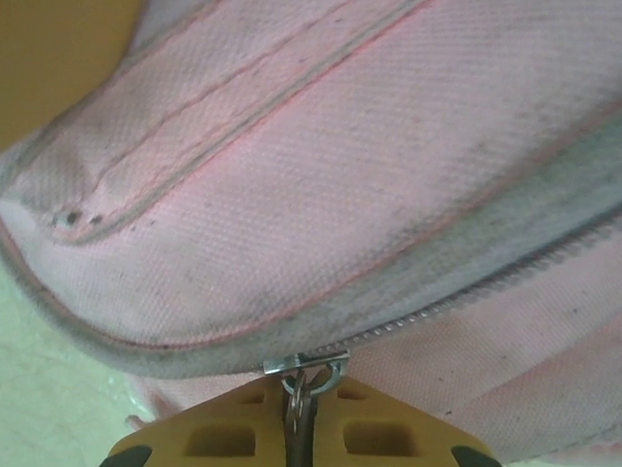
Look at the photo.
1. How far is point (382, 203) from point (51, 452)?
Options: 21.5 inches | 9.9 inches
9.9 inches
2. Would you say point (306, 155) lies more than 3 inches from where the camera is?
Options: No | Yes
No
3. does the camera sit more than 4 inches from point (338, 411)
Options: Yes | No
No
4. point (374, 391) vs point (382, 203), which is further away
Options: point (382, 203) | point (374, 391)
point (374, 391)
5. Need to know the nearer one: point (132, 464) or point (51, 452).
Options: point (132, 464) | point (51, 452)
point (132, 464)
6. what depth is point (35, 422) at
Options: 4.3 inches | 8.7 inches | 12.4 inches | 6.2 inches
8.7 inches
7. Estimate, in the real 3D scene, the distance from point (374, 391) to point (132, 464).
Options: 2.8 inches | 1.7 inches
1.7 inches
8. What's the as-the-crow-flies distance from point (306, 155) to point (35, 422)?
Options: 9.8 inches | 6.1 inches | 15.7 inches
9.8 inches
